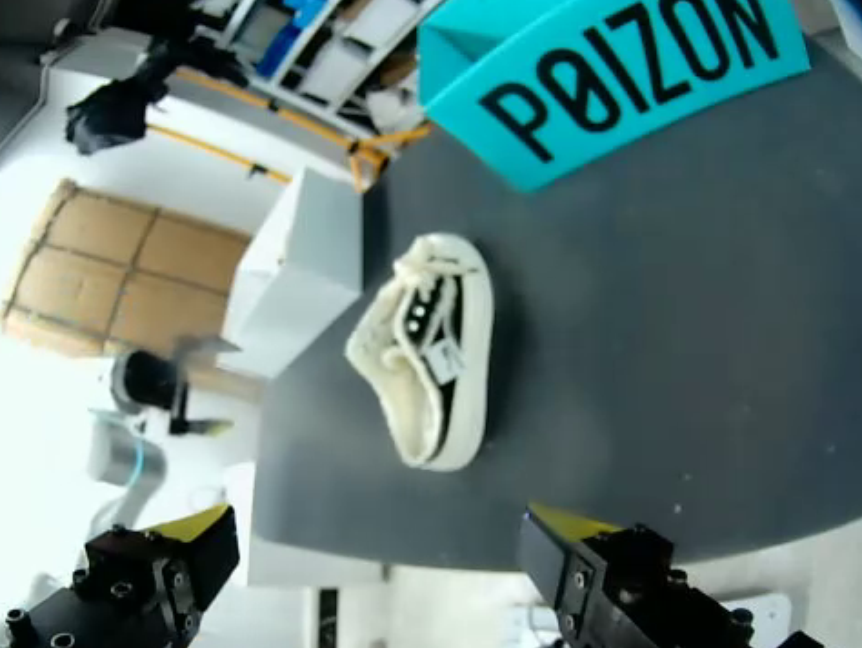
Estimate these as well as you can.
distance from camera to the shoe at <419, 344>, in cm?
33.2 cm.
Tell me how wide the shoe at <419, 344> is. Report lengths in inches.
5.4 in.
